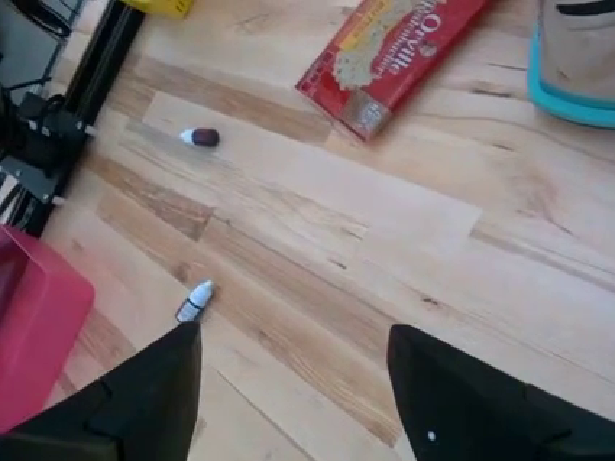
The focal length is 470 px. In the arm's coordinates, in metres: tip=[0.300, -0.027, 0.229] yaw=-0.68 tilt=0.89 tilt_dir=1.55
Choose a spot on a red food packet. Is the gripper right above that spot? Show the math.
Red food packet: at (398, 35)
Where the gripper would land: (505, 386)
Error right in the picture ≈ -0.035 m
Error up in the picture ≈ 0.276 m
Picture right, in the arm's axes = (cos(yaw), sin(yaw)) = (cos(-0.68), sin(-0.68)) = (0.778, -0.629)
Picture up, in the arm's axes = (-sin(yaw), cos(yaw)) = (0.629, 0.778)
Move = error right × picture right + error up × picture up = -0.035 × (0.778, -0.629) + 0.276 × (0.629, 0.778) = (0.146, 0.237) m
Goal = tip + move = (0.300, -0.027) + (0.146, 0.237) = (0.446, 0.210) m
Distance to move = √(0.146² + 0.237²) = 0.278 m
Lined up (within 0.02 m)? 0.278 ≥ 0.02, so no
